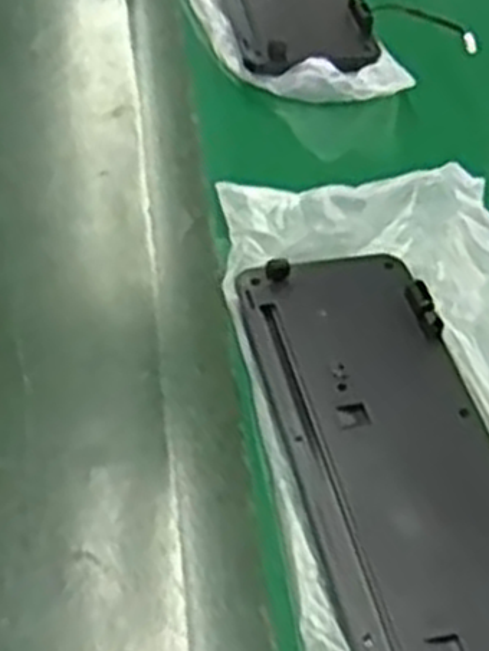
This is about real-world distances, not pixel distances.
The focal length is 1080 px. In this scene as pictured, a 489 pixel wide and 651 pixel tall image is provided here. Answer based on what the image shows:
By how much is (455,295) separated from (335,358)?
3.75 inches

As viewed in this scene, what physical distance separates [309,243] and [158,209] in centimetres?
10.2

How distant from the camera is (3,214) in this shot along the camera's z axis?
0.66 m

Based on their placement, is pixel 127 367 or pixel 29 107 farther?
pixel 29 107

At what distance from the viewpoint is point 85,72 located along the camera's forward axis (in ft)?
2.50

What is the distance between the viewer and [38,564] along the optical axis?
1.716 feet

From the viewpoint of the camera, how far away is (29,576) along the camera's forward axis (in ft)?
1.70

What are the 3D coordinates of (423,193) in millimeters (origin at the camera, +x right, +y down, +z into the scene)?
(114, -85, 688)

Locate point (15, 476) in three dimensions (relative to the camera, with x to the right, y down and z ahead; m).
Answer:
(-0.116, 0.076, 0.553)

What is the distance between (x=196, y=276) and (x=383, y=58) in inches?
9.44

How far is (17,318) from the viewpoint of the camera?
61.3 centimetres

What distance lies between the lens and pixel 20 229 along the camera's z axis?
65.8 cm

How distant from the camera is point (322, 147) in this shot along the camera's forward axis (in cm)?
78.1

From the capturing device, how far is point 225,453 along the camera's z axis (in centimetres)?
56.9

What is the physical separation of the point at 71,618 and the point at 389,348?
22.9 cm

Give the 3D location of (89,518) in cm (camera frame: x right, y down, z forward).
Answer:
(-7.6, 9.4, 53.9)

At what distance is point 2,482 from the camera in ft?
1.80

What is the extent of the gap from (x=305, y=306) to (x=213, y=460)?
0.12 metres

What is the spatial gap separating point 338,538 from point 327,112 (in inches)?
13.96

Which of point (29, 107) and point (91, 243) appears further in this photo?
point (29, 107)
